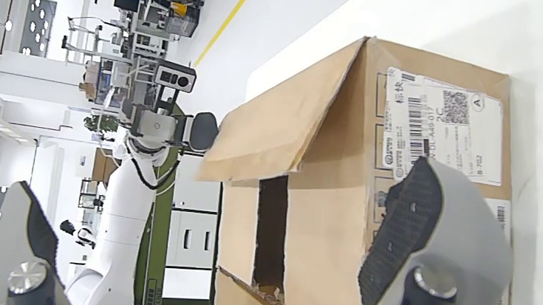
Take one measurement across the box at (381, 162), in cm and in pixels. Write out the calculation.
Actual size: about 36.4 cm
Edges: (233, 278), (498, 73)
Size in pixels = sqrt((498 - 233)^2 + (278 - 73)^2) = 335 px
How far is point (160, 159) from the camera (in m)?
0.621
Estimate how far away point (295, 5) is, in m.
2.118
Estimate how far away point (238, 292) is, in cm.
42.8
